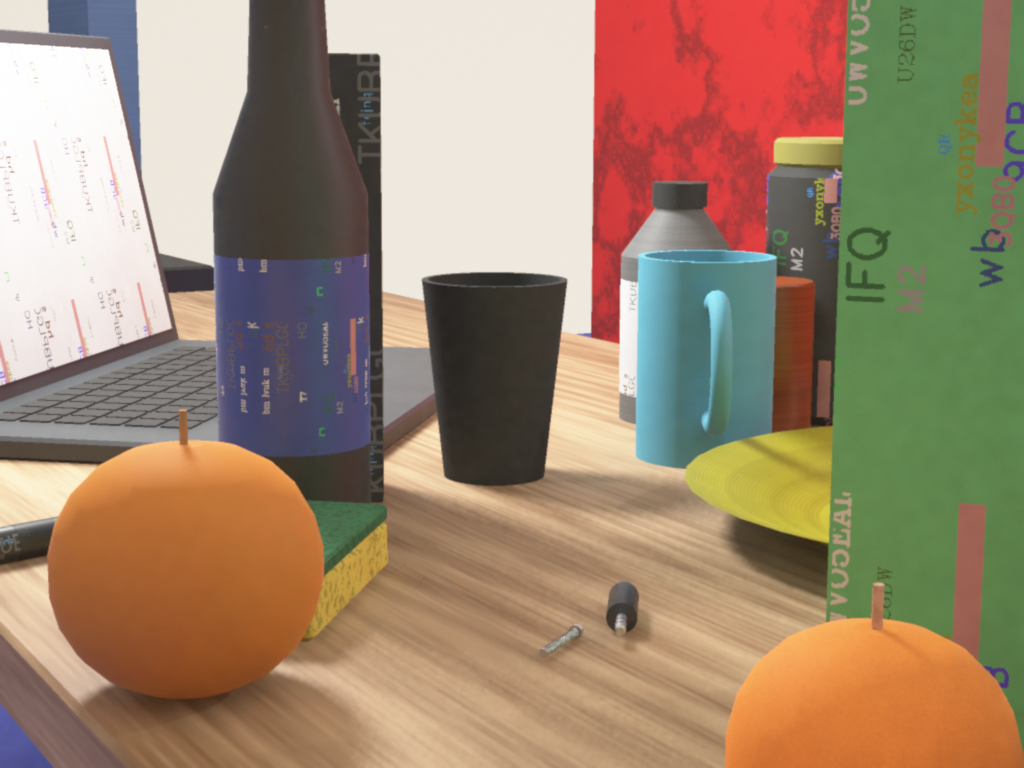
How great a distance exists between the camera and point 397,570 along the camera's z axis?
2.108 ft

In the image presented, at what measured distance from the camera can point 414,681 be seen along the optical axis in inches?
20.49

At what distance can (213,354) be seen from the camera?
3.577ft

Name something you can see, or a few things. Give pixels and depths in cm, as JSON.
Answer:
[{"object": "bolt", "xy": [562, 640], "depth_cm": 55.1}, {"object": "mug", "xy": [703, 352], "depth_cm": 80.9}]

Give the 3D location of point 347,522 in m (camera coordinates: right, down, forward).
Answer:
(-0.059, 0.050, 0.615)

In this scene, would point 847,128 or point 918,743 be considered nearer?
point 918,743

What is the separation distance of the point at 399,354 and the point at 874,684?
761 millimetres

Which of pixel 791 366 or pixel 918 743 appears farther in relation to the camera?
pixel 791 366

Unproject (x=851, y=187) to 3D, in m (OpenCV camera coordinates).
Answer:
(0.090, -0.052, 0.451)

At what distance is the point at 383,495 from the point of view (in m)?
0.748

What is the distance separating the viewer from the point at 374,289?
73.3cm

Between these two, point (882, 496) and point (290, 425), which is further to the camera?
point (290, 425)

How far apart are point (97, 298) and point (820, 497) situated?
0.512 m

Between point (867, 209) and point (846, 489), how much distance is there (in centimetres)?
7.6

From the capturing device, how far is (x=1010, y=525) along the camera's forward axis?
1.473 feet

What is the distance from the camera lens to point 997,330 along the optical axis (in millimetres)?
443

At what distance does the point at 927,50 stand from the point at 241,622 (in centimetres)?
24.0

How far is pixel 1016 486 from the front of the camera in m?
0.447
